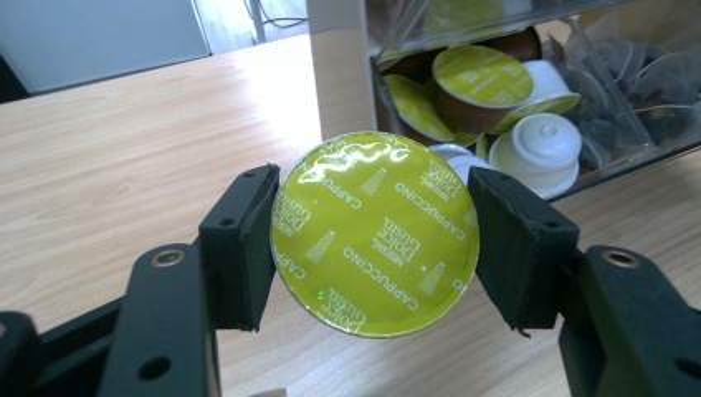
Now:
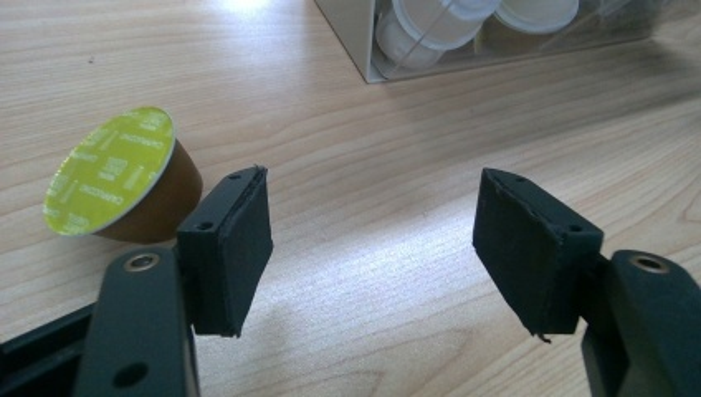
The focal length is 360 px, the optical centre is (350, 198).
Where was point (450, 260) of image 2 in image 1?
out of view
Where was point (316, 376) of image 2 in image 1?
out of view
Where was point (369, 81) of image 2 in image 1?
hidden
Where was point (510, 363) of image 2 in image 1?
out of view
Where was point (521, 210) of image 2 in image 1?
on the gripper
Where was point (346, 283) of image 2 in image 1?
out of view
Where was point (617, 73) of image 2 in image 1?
[637, 207]
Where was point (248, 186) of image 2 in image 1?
on the gripper
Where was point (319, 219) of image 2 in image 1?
out of view
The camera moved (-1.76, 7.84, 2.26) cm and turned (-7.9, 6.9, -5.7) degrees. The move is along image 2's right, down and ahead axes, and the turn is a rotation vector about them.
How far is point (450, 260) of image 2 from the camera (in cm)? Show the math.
Match in image 1: out of view, so can't triangulate
Depth ≈ 15.7 cm
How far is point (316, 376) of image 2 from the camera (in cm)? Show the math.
Match in image 1: out of view, so can't triangulate
Depth ≈ 12.6 cm
